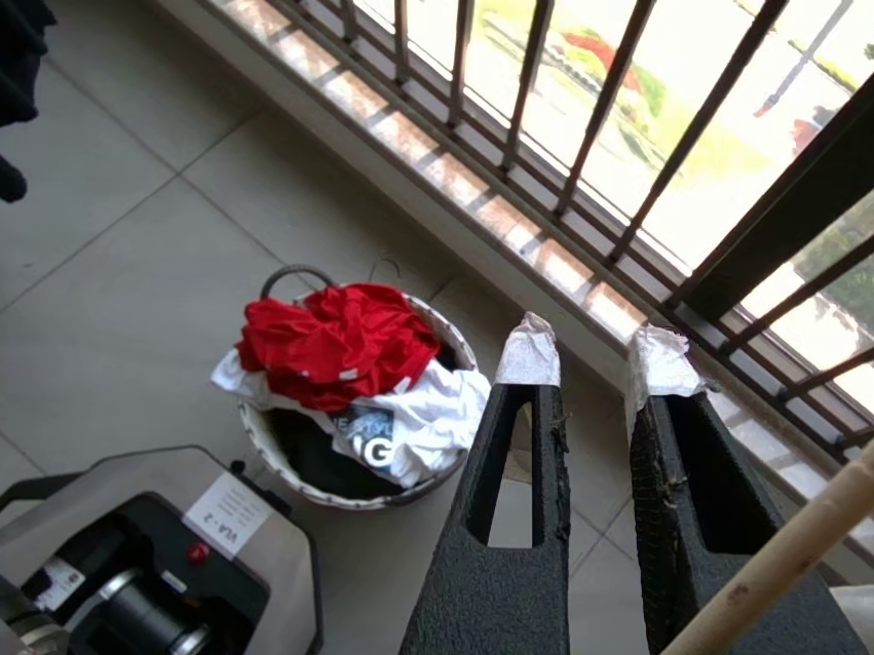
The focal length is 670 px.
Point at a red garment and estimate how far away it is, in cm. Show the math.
Position in the image: (339, 347)
Endpoints: (243, 366), (432, 331)
Size in pixels = √((432 - 243)² + (366 - 331)²) = 192 px
Real size ≈ 29.2 cm
Depth = focal length × real size / size in pixels = 670 × 29.2 / 192 = 101.9 cm
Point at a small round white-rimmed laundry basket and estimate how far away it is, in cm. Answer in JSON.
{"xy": [257, 424], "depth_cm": 103.2}
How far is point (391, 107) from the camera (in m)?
1.26
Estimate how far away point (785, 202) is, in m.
0.86
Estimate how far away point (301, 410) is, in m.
1.04
